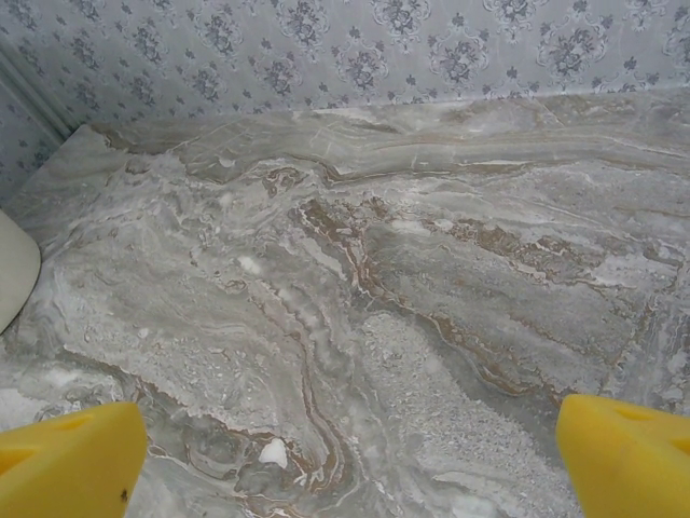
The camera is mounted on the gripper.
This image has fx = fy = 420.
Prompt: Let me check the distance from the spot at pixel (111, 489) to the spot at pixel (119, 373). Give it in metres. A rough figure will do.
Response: About 0.32 metres

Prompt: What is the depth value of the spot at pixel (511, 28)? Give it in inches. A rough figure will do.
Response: About 17 inches

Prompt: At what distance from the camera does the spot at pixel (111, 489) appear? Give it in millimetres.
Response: About 82 millimetres

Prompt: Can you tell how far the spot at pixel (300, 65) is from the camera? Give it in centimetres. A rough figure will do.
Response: About 53 centimetres

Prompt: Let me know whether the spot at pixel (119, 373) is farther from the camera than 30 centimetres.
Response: Yes

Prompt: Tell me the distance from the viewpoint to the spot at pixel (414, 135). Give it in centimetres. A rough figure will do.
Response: About 47 centimetres

